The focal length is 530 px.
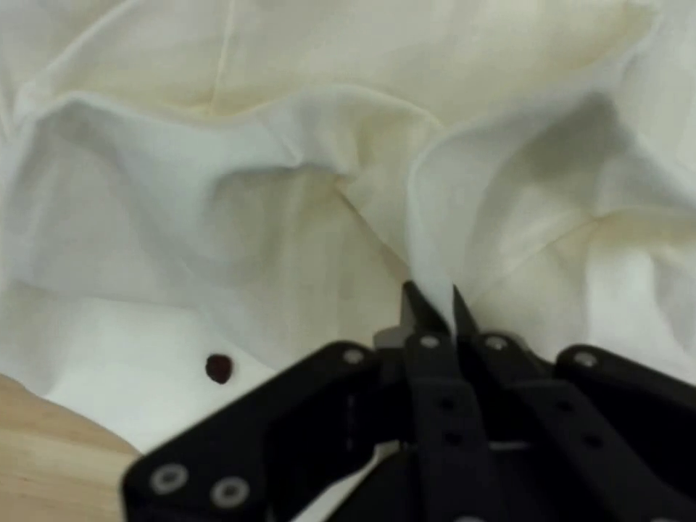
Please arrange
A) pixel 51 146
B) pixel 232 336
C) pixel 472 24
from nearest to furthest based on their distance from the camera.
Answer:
pixel 472 24
pixel 51 146
pixel 232 336

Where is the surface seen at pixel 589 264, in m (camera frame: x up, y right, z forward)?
(-0.001, 0.086, 0.192)

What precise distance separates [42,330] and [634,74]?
0.872 feet

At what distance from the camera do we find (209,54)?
195 mm

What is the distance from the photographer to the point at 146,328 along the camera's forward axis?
246 millimetres

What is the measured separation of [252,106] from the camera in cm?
19.9

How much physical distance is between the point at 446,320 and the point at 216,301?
0.399ft

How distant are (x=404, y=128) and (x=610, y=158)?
70 mm

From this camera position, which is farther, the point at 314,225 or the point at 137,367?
the point at 137,367

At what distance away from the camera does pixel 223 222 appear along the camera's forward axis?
212mm

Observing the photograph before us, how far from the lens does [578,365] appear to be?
0.387 feet

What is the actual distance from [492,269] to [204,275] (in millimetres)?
117

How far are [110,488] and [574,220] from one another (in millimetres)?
279

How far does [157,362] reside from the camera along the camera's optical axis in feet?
0.82

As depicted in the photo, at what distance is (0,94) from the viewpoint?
20.1 centimetres

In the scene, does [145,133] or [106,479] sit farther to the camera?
[106,479]

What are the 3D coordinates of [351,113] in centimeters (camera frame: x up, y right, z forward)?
(5.4, 0.1, 19.3)

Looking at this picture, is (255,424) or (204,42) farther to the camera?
(204,42)

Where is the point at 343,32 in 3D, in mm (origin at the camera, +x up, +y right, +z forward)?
(81, -2, 189)

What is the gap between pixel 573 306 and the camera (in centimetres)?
19.0

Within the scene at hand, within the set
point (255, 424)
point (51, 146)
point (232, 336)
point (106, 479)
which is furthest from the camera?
point (106, 479)

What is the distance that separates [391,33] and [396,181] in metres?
0.05

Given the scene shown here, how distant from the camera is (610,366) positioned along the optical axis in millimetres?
118
